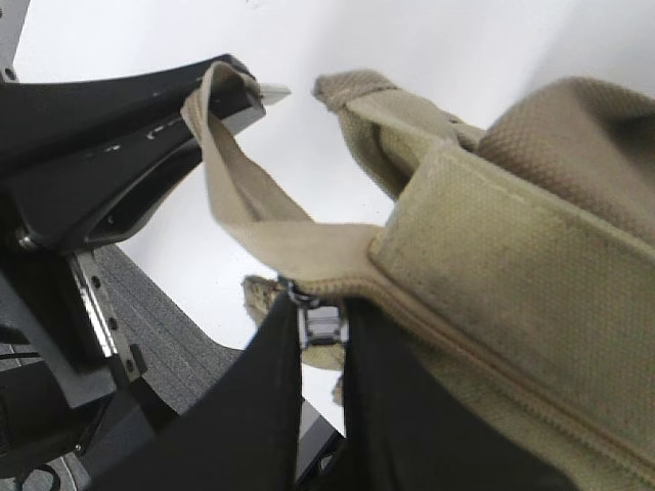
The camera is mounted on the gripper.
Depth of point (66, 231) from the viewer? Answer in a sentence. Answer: Point (66, 231) sits 147 mm from the camera.
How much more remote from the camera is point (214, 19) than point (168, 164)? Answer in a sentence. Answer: Relative to point (168, 164), point (214, 19) is further back by 223 mm.
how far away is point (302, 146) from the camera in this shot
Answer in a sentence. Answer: The camera depth at point (302, 146) is 361 mm.
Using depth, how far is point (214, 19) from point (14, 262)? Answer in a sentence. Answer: The Euclidean distance from point (214, 19) to point (14, 262) measures 293 mm.
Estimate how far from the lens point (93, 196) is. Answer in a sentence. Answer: The photo places point (93, 196) at a depth of 148 mm.
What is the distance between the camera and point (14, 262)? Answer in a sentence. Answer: Point (14, 262) has a depth from the camera of 151 mm.
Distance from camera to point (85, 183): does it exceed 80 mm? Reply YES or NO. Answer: YES
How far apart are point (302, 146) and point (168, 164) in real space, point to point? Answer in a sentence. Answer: The distance of point (302, 146) from point (168, 164) is about 200 mm.
